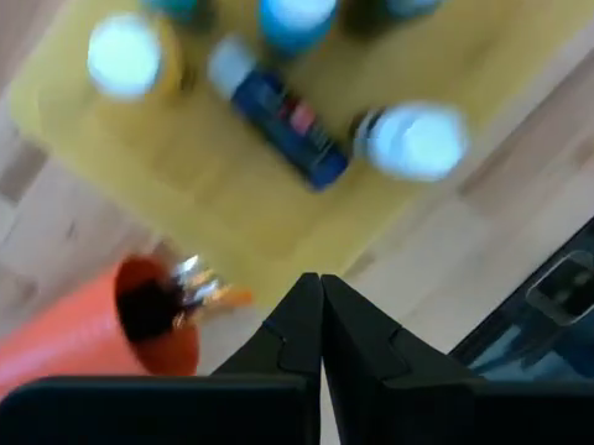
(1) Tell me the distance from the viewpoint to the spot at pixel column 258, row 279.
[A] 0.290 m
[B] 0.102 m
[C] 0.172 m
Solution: A
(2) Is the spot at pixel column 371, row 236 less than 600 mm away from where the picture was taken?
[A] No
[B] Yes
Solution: B
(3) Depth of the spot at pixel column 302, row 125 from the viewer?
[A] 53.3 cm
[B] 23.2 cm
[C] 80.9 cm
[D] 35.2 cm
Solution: B
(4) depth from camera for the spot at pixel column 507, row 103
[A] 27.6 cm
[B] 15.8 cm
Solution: A
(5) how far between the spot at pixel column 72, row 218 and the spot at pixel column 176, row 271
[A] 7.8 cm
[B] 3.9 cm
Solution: A
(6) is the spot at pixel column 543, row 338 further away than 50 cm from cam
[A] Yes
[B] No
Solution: B
